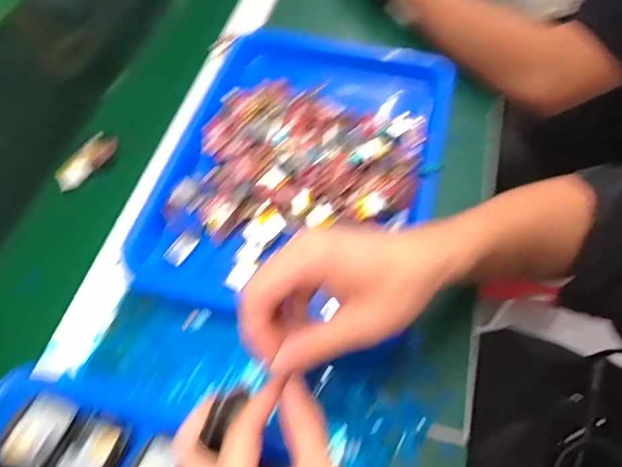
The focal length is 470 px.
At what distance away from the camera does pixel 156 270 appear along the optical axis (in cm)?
41.2

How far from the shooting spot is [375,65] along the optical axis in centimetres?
52.6

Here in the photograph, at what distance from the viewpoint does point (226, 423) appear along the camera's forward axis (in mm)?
264

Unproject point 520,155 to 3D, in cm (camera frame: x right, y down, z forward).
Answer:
(31.0, -11.5, 70.1)

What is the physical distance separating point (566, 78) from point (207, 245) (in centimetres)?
38.4

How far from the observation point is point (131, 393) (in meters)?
0.361

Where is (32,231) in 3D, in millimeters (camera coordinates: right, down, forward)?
(-278, -2, 472)

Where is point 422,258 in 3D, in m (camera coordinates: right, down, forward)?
(0.066, 0.014, 0.277)

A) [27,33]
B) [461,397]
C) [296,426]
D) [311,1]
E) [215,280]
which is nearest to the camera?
[296,426]

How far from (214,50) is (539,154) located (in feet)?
1.557

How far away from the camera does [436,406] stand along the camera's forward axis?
1.186 ft

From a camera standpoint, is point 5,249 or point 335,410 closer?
point 335,410

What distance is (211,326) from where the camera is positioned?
394mm

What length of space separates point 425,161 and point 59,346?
356 millimetres

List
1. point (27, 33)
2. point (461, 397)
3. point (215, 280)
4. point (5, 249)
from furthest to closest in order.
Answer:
1. point (27, 33)
2. point (5, 249)
3. point (215, 280)
4. point (461, 397)

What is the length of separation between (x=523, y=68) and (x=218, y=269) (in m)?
0.360

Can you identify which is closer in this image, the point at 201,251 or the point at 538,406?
the point at 201,251

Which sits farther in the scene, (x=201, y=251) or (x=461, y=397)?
(x=201, y=251)

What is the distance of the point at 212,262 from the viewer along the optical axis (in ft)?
1.358

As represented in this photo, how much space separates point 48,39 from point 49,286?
769 mm

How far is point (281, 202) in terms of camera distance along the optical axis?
0.426m

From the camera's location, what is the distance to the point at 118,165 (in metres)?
0.509

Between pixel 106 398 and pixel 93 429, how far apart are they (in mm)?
23
